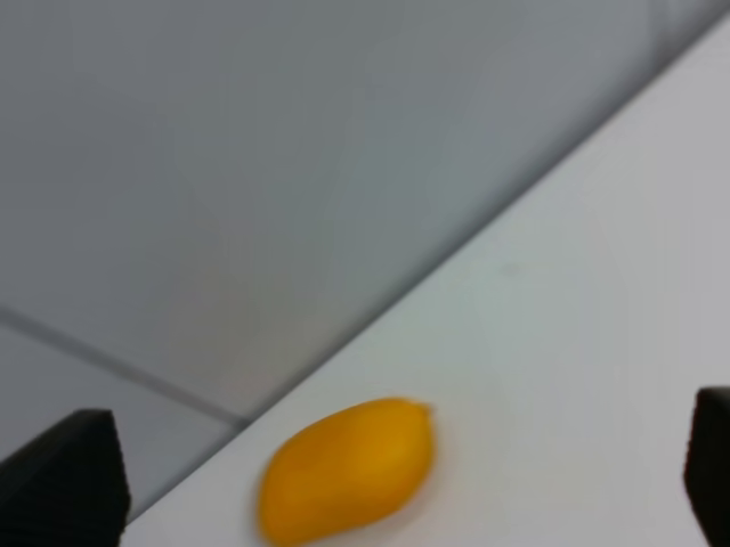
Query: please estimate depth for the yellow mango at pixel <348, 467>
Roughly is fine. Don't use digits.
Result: thirty-three centimetres
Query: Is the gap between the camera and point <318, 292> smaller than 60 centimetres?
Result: yep
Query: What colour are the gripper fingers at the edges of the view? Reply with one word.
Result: Black
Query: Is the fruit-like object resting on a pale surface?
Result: Yes, it is resting on a pale surface.
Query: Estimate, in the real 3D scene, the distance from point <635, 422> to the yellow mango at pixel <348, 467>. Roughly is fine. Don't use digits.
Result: fifteen centimetres
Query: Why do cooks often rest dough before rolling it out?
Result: Resting lets the gluten relax, so the dough rolls out more easily without springing back.
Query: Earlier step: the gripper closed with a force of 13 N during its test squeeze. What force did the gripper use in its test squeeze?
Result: The gripper used a force of 13 N in its test squeeze.
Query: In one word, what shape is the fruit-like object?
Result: Oval
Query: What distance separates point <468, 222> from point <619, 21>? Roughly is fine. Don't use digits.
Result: seventeen centimetres
